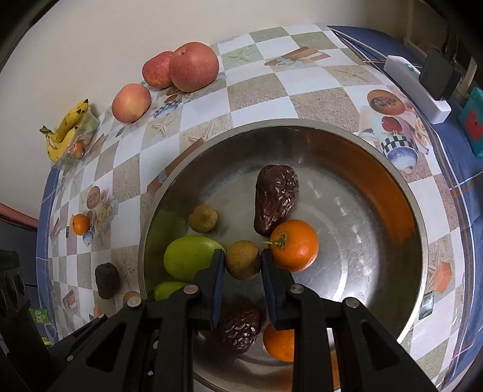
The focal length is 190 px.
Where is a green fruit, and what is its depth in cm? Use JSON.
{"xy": [188, 255], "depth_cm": 13.2}
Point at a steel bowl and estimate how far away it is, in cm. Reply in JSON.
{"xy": [361, 207], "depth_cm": 13.1}
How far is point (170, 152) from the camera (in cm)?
20.5
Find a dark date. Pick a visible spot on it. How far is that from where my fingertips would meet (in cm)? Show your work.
Where the fingertips would meet: pixel (242, 258), depth ≈ 12.9 cm
Dark date: pixel (277, 181), depth ≈ 13.2 cm
Forward = object depth - fingertip depth = 13.2 - 12.9 = 0.3 cm
Right of the fingertips ≈ 2.6 cm
Down from the fingertips ≈ -5.5 cm
Straight-line distance = sqrt(forward^2 + right^2 + down^2) = sqrt(0.3^2 + 2.6^2 + (-5.5)^2) = 6.1 cm
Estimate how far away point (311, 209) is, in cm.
14.8
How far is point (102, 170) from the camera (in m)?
0.256
